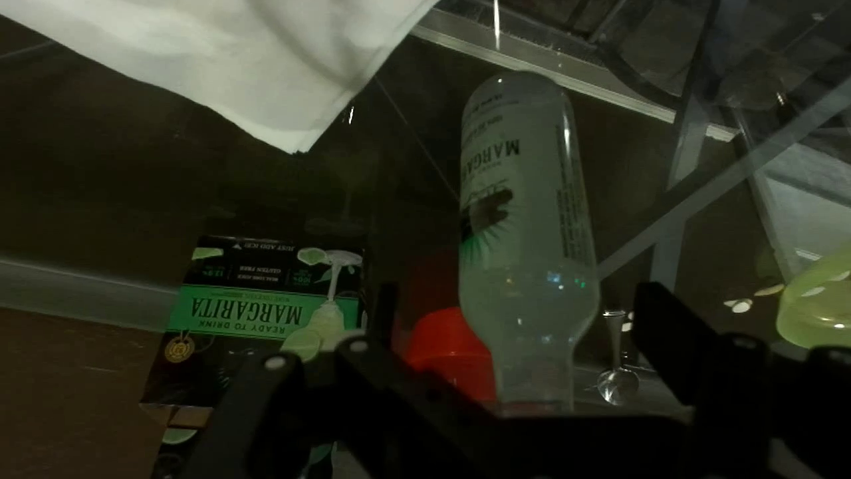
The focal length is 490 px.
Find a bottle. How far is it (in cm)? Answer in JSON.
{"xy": [528, 219], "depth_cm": 15.5}
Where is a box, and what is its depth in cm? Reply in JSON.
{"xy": [249, 315], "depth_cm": 28.9}
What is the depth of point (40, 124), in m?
0.27
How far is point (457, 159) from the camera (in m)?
0.27
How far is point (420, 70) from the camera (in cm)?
22.0
